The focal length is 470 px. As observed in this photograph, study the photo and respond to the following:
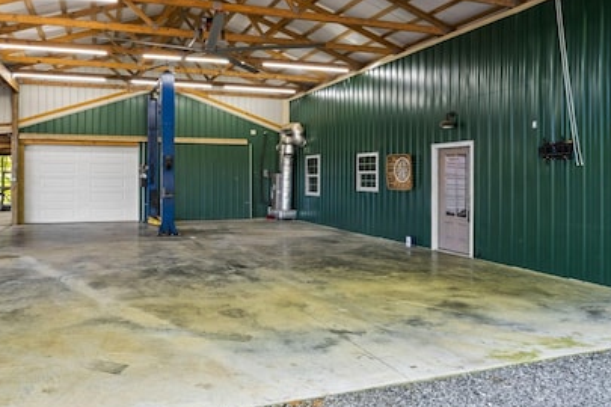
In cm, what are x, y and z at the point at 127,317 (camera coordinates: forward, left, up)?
(410, 161, -102)

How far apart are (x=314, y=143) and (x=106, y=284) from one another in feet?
27.5

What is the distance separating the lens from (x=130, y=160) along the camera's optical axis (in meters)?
12.9

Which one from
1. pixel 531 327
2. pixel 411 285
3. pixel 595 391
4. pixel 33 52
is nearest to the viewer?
pixel 595 391

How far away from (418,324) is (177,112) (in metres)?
10.6

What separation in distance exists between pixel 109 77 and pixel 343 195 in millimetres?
6552

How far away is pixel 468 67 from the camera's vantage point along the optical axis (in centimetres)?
792

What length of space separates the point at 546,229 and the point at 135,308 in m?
5.44

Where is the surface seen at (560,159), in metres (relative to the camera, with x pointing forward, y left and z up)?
(6.53, -3.24, 0.60)

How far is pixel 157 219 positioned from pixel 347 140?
16.7 ft

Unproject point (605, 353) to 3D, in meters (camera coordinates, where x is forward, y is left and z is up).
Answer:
(3.85, -2.16, -1.08)

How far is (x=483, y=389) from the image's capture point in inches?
121

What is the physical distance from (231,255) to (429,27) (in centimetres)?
513

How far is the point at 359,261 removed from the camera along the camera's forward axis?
290 inches

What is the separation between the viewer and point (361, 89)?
35.2ft

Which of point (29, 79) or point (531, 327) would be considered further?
point (29, 79)

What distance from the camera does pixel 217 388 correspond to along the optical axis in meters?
2.83

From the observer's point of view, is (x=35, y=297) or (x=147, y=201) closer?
(x=35, y=297)

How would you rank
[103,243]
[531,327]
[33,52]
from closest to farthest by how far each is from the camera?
[531,327] → [103,243] → [33,52]

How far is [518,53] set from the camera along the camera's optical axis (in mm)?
7085

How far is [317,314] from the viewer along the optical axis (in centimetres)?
446

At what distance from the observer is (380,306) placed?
15.8 feet

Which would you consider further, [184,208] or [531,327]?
[184,208]
